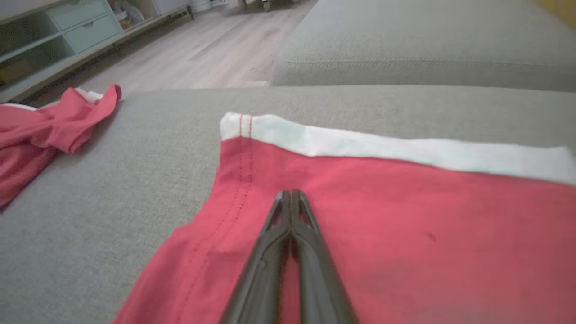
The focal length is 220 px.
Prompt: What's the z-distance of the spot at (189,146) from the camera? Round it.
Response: 19 cm

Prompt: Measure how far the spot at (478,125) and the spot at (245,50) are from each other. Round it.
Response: 162 cm

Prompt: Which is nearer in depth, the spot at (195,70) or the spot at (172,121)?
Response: the spot at (172,121)

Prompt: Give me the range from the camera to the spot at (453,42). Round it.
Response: 34 cm

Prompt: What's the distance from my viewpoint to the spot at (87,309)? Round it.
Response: 11 cm

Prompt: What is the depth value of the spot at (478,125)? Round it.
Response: 16 cm

